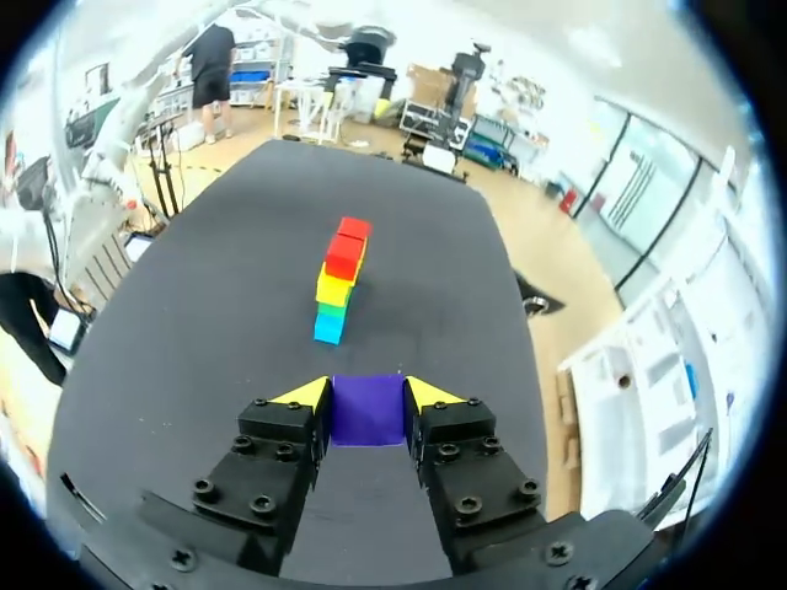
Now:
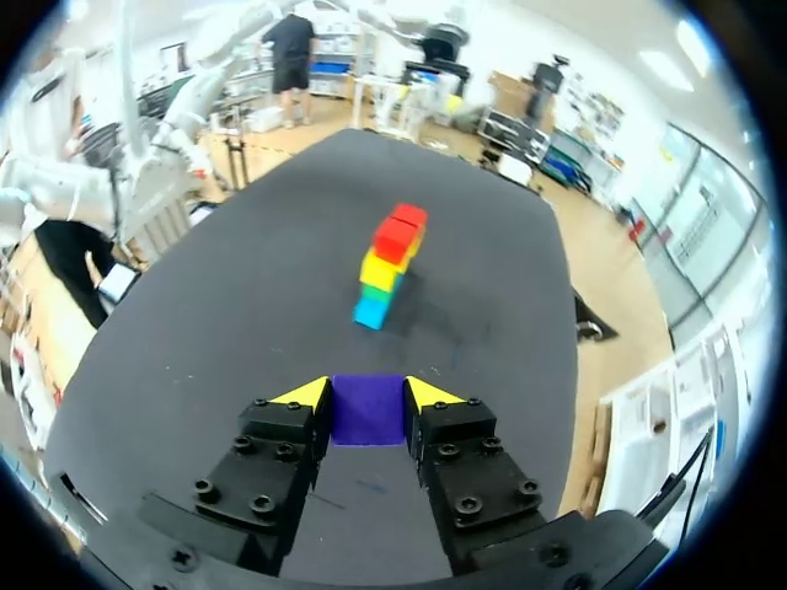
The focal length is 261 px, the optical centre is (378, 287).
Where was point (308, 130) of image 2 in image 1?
[230, 144]
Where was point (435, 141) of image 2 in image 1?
[356, 140]
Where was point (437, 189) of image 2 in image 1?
[369, 193]
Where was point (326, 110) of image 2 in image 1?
[246, 120]
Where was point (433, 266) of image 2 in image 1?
[378, 269]
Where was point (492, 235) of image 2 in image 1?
[429, 231]
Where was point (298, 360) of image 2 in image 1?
[269, 389]
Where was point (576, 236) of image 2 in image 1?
[506, 215]
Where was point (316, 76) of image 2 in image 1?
[235, 87]
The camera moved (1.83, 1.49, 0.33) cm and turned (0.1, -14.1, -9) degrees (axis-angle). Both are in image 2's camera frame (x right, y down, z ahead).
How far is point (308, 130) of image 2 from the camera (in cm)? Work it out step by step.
Same point in image 1: (230, 144)
Lens distortion: too large to triangulate
Estimated depth ≈ 254.4 cm
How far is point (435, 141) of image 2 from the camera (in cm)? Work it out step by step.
Same point in image 1: (356, 140)
Lens distortion: too large to triangulate
Estimated depth ≈ 275.7 cm
